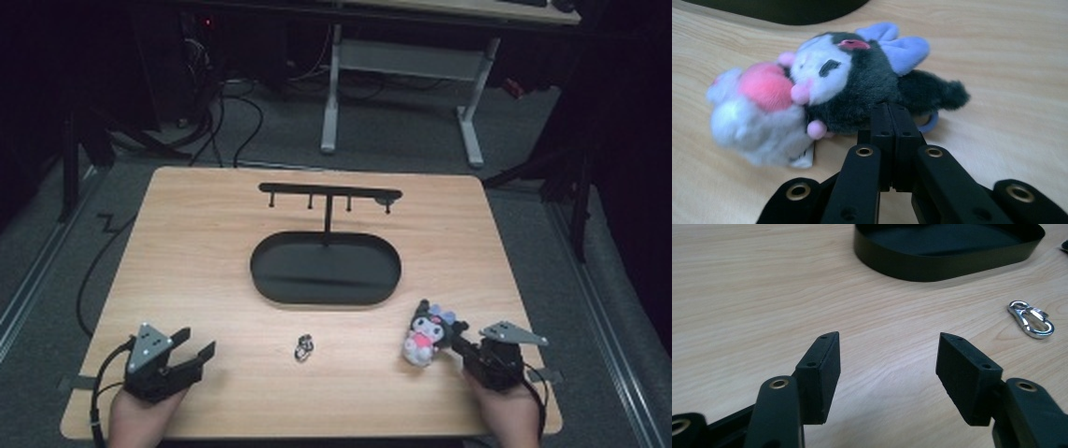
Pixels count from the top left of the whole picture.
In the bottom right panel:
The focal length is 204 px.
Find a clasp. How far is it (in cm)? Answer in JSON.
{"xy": [1032, 318], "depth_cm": 19.7}
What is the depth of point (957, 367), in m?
0.084
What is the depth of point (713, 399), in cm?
12.6
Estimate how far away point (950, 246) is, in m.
0.298
